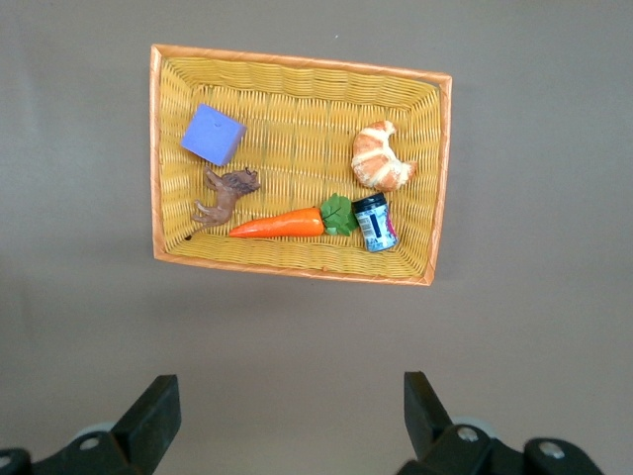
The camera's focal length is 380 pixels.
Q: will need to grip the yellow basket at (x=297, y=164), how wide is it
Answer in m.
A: 0.397 m
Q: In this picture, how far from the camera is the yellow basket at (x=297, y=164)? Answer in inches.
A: 22.5 in
